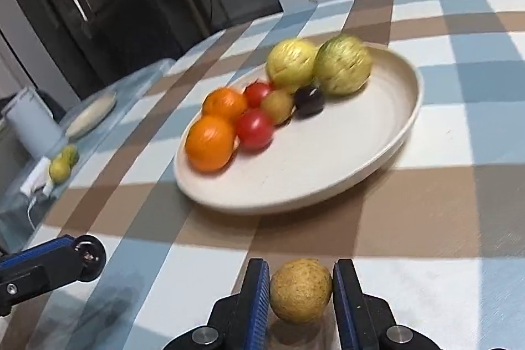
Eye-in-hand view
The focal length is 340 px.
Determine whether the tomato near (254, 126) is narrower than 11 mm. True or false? false
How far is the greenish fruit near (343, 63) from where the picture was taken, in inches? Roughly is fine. The z-distance from the camera to the greenish fruit near (343, 63) is 9 in.
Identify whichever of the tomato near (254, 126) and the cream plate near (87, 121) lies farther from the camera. In this photo, of the tomato near (254, 126) and the cream plate near (87, 121), the more distant one is the cream plate.
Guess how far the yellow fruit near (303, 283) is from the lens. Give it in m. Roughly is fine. The distance from the camera to the yellow fruit near (303, 283) is 0.11 m.
